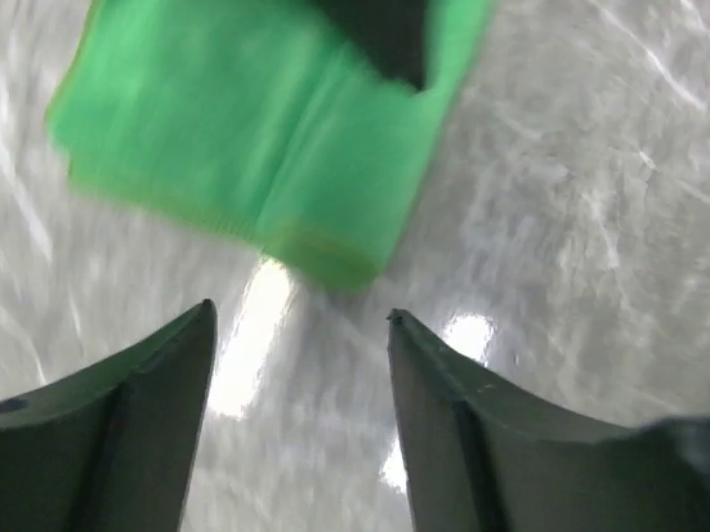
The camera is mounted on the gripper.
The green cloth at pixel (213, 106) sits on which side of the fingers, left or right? left
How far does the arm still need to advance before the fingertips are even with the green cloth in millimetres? 143
